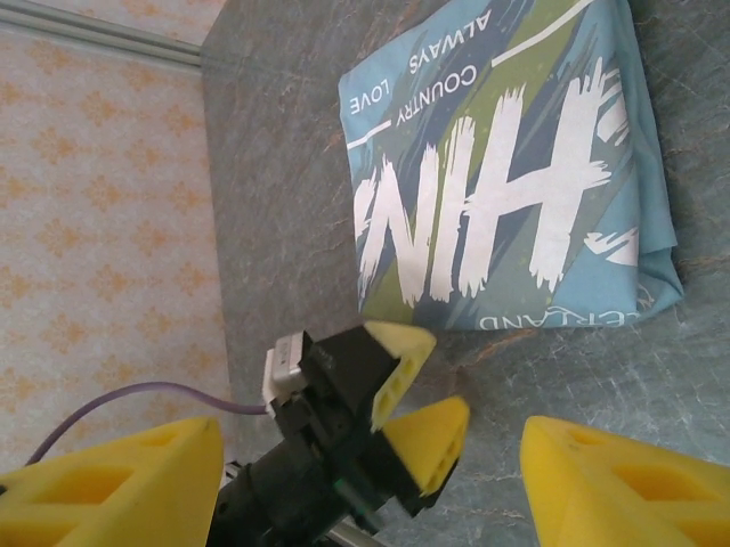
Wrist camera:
Taking the spot at pixel (x=340, y=443) as the reference, the spot at pixel (x=495, y=427) is farther away by four inches.
Of the pair the t-shirt located at (x=513, y=217) and the spot at pixel (x=278, y=279), the one farther out is the spot at pixel (x=278, y=279).
